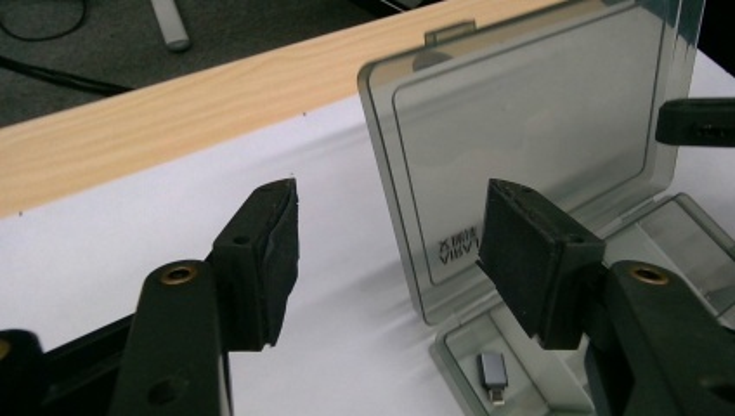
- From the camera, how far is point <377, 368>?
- Its depth is about 21.7cm.
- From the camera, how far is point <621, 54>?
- Its depth is about 19.8cm.
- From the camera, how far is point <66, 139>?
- Its depth is about 29.0cm.
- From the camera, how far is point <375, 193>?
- Its depth is about 27.0cm.
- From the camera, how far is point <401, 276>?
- Its depth is about 24.4cm.
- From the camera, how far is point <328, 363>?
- Its depth is about 21.6cm.
